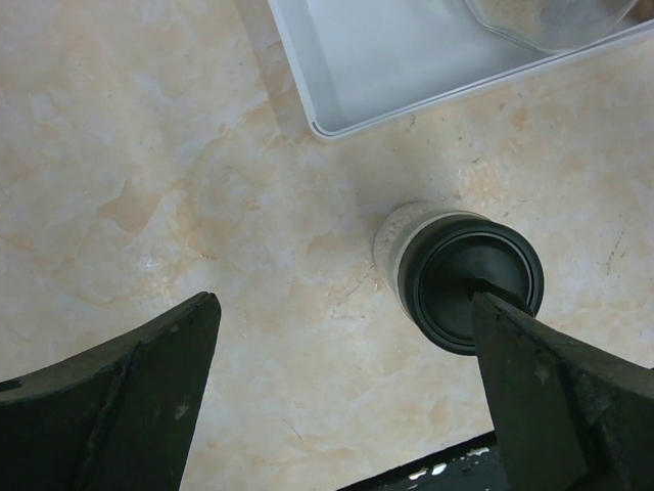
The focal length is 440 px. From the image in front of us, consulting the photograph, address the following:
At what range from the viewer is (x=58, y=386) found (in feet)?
0.238

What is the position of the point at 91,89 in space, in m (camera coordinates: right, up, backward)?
(-0.146, 0.097, -0.277)

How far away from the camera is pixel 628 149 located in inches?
11.54

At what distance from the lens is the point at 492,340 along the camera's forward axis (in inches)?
5.01

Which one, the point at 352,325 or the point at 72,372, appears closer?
the point at 72,372

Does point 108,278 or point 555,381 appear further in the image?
point 108,278

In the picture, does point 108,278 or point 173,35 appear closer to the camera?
point 173,35

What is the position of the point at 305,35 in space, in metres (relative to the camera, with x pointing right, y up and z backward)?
(-0.013, 0.130, -0.273)

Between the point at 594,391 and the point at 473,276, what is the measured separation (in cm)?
11.6

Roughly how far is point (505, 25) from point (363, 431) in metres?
0.293

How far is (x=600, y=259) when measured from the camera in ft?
1.000

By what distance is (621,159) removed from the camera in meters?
0.294

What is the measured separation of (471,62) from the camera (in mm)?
279

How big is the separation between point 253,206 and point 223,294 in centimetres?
6.3

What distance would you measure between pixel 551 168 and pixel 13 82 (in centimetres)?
34.9

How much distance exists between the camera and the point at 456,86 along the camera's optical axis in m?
0.281

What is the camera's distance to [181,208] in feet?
0.953

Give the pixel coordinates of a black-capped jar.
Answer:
(470, 286)
